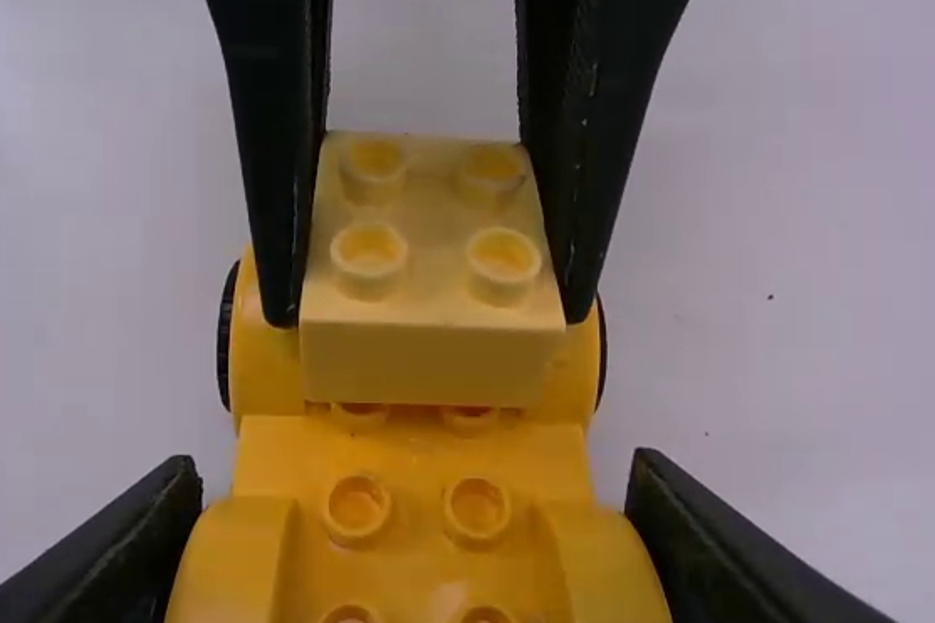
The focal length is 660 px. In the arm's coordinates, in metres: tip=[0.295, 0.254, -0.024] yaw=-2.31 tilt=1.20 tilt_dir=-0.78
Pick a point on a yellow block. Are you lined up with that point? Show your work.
Yellow block: pixel (430, 296)
Spot straight below the gripper: (416, 491)
Error right in the image ≈ 0.000 m
Error up in the image ≈ 0.013 m
Image right, in the arm's axes = (cos(yaw), sin(yaw)) = (cos(-2.31), sin(-2.31)) = (-0.674, -0.739)
Image up, in the arm's axes = (-sin(yaw), cos(yaw)) = (0.739, -0.674)
Move = error right × image right + error up × image up = 0.000 × (-0.674, -0.739) + 0.013 × (0.739, -0.674) = (0.010, -0.009) m
New position = tip + move = (0.295, 0.254) + (0.010, -0.009) = (0.305, 0.245) m
Distance to move = √(0.010² + (-0.009)²) = 0.013 m
Lined up (within 0.02 m)? 0.013 < 0.02, so yes
